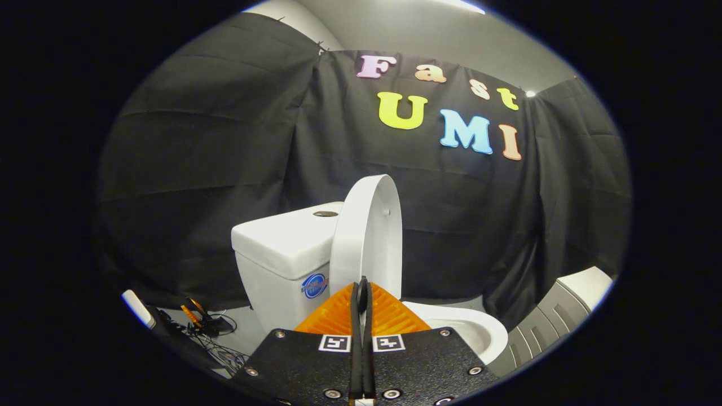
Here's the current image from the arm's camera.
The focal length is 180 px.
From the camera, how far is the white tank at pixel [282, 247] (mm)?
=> About 170 millimetres.
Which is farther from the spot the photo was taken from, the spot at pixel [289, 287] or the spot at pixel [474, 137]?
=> The spot at pixel [474, 137].
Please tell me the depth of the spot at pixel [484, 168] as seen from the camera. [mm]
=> About 978 millimetres.
